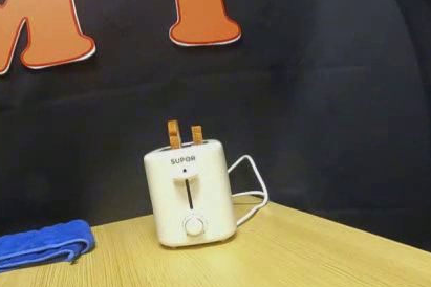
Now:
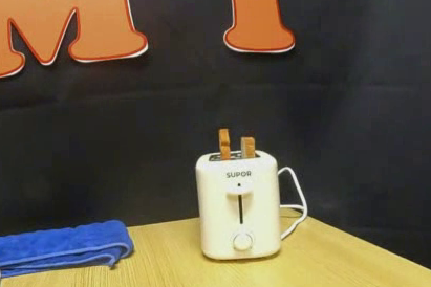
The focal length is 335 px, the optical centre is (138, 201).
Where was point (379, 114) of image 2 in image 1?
[334, 95]
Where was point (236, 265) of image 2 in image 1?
[192, 251]
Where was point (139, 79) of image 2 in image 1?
[92, 80]
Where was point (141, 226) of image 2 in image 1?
[105, 225]
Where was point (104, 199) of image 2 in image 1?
[68, 200]
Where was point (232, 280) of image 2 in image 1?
[187, 265]
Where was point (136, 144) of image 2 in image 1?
[92, 143]
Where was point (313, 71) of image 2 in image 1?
[263, 59]
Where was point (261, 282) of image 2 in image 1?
[216, 265]
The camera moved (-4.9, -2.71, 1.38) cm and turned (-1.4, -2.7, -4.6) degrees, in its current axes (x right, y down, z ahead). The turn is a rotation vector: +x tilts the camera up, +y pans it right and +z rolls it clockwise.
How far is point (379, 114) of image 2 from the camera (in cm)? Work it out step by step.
Match in image 1: (334, 95)
Lens distortion: too large to triangulate
Estimated depth ≈ 58.8 cm
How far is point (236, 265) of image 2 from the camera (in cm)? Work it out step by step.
Match in image 1: (192, 251)
Lens distortion: too large to triangulate
Estimated depth ≈ 47.9 cm
